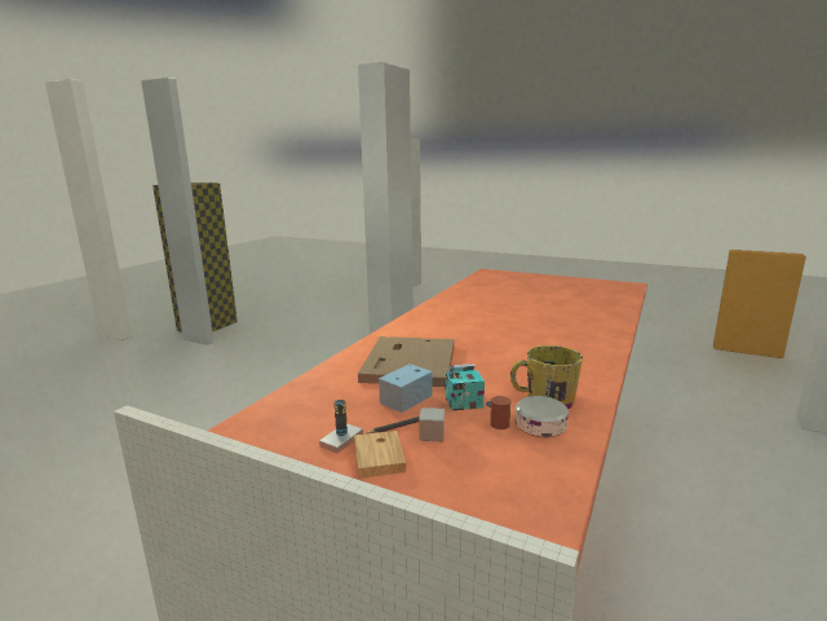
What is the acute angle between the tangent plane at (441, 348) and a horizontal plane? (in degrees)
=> 0°
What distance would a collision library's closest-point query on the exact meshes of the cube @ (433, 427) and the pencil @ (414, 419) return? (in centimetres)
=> 1.7 centimeters
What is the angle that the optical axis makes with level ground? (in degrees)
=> 17°
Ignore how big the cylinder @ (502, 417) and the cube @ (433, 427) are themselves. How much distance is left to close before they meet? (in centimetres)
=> 7.9 centimeters
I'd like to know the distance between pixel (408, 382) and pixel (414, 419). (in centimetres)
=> 7.1 centimeters
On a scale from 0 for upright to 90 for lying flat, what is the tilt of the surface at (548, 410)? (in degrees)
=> 90°
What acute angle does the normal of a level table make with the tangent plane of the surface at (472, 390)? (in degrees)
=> 0°
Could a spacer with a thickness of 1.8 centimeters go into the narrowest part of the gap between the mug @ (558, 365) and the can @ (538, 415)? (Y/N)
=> N
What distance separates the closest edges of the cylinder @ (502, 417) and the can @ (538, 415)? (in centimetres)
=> 0.9 centimeters
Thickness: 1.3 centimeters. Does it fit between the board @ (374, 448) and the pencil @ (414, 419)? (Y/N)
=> Y
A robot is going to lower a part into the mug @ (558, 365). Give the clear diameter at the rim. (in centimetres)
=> 9.1 centimeters
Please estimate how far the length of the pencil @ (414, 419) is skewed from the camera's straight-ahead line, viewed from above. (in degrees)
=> 64°
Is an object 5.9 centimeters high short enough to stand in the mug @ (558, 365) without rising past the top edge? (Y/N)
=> Y
